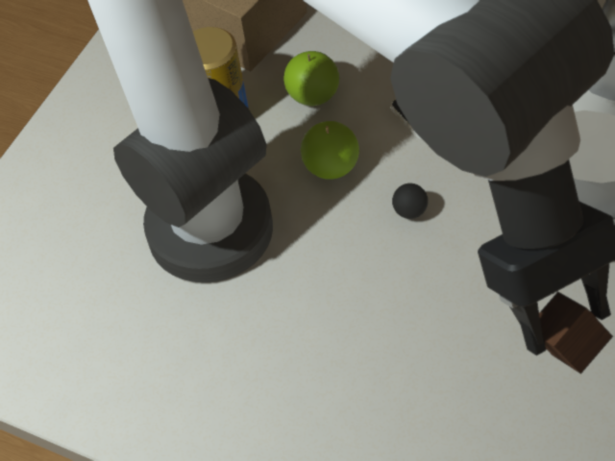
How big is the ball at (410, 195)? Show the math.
True size ≈ 3.8 cm
Endpoints: (410, 183), (410, 218)
Size in pixels = 218 − 183 = 35 px
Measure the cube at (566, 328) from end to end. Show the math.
True size ≈ 5.4 cm
Endpoints: (543, 309), (596, 354)
Size in pixels = √((596 − 543)² + (354 − 309)²) = 70 px
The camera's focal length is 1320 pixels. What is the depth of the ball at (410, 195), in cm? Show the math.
Distance = focal length × true size / size in pixels = 1320 × 3.8 / 35 = 143.3 cm
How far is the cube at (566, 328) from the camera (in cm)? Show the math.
Distance = focal length × true size / size in pixels = 1320 × 5.4 / 70 = 101.8 cm
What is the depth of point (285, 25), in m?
1.644
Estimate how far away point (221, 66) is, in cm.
147.4
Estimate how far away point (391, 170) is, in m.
1.514
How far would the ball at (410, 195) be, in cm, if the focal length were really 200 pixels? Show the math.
Distance = focal length × true size / size in pixels = 200 × 3.8 / 35 = 21.7 cm
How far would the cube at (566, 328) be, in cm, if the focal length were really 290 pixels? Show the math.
Distance = focal length × true size / size in pixels = 290 × 5.4 / 70 = 22.4 cm
